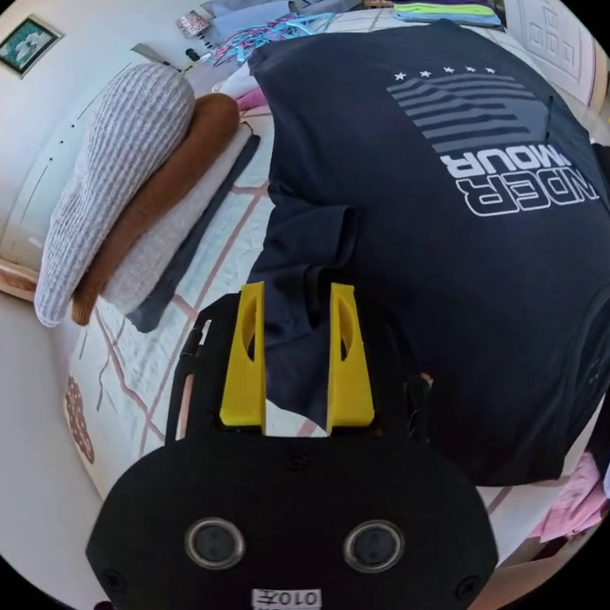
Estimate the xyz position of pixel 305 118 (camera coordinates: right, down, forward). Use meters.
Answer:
(0.007, -0.298, 0.283)

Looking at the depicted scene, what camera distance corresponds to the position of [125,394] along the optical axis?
337 millimetres

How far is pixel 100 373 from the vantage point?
0.391 metres

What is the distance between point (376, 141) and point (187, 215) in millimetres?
289

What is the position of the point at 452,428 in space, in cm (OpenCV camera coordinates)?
(13.4, 11.2, 16.0)

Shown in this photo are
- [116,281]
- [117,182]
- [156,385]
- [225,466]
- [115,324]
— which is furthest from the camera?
[115,324]

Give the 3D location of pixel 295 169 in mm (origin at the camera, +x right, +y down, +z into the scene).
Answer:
(-11, -187, 272)

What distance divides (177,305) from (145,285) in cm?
6.3

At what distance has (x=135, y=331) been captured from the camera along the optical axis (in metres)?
0.356

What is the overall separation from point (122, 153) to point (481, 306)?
0.415 m

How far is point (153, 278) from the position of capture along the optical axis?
0.280m

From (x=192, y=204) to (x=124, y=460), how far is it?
0.537 metres

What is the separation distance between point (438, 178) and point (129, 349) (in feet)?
1.886

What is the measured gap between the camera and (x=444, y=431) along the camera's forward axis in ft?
0.533

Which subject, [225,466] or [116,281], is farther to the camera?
[116,281]

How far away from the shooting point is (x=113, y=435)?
33.7cm

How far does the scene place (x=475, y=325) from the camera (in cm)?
17.1

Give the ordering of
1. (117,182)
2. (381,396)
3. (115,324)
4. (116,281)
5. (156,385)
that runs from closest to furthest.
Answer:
(381,396) < (117,182) < (116,281) < (156,385) < (115,324)

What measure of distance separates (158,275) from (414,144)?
15.98 inches

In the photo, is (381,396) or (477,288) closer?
(381,396)

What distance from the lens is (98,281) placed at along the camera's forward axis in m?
0.206

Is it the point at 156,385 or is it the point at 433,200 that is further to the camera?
the point at 156,385

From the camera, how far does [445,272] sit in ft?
0.617
